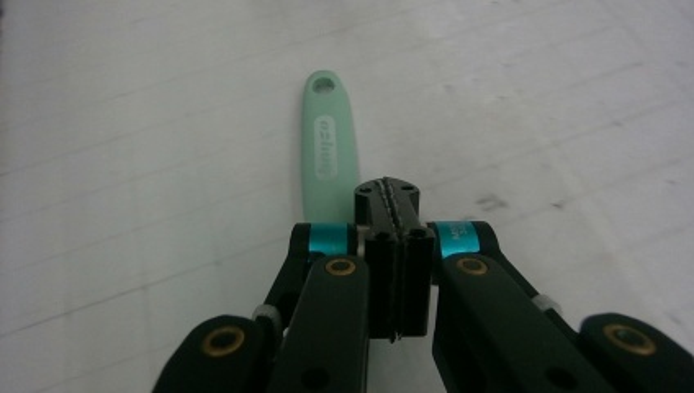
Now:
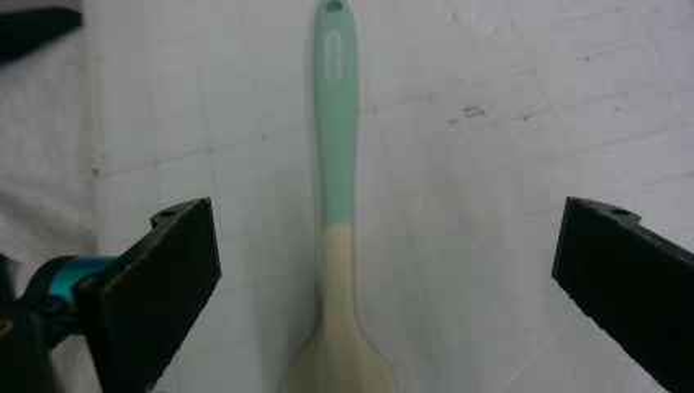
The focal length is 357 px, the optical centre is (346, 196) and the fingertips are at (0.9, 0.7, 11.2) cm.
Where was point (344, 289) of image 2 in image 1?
out of view
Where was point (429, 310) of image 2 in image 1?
out of view
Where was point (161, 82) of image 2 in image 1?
[82, 199]
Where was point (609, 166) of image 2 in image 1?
[685, 261]
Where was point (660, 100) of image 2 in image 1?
out of view
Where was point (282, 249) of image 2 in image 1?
out of view
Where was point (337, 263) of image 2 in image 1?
out of view
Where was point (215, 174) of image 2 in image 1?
[150, 321]
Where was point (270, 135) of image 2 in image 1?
[226, 259]
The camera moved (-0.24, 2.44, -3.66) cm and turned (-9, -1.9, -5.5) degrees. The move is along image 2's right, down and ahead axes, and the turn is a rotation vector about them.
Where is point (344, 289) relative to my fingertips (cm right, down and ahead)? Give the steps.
Match in image 1: out of view, so can't triangulate
Depth by eye ≈ 13.2 cm
Right of the camera = (x - centre x) · depth / focal length = (344 - 346) · 13.2 / 357 = -0.1 cm
Down from the camera = (y - centre y) · depth / focal length = (289 - 196) · 13.2 / 357 = 3.4 cm
Offset = (right, down, depth) - fingertips = (-0.1, 3.4, 13.2) - (0.9, 0.7, 11.2) = (-1.0, 2.7, 2.0) cm
Between the fingers? no
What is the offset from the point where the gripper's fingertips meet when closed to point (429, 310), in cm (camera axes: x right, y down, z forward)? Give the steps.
Match in image 1: out of view, so can't triangulate
Depth by eye ≈ 12.8 cm
Right of the camera = (x - centre x) · depth / focal length = (429 - 346) · 12.8 / 357 = 3.0 cm
Down from the camera = (y - centre y) · depth / focal length = (310 - 196) · 12.8 / 357 = 4.1 cm
Offset = (right, down, depth) - fingertips = (3.0, 4.1, 12.8) - (0.9, 0.7, 11.2) = (2.1, 3.4, 1.6) cm
Between the fingers? no
